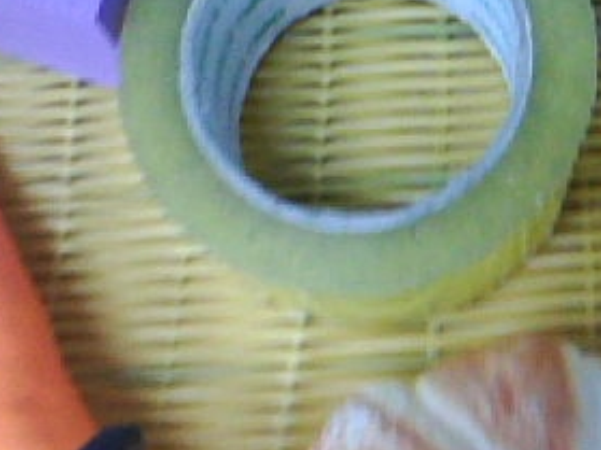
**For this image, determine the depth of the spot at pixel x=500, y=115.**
287 millimeters.

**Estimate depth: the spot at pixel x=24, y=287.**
272 millimeters.

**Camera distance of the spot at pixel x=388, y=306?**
240 millimeters.

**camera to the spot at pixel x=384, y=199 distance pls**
286 millimeters.

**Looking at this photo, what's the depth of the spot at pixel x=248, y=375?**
279 millimeters.

